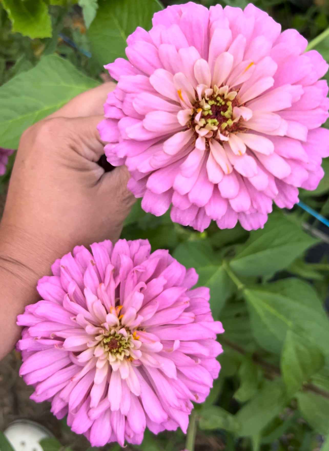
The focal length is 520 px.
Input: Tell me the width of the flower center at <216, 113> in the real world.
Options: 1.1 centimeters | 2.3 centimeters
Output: 2.3 centimeters
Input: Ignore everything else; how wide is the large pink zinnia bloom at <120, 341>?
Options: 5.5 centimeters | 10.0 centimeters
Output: 10.0 centimeters
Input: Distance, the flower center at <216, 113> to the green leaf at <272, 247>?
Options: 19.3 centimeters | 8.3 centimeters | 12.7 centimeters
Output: 12.7 centimeters
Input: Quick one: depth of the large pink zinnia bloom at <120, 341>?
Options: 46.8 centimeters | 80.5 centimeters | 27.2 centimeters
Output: 27.2 centimeters
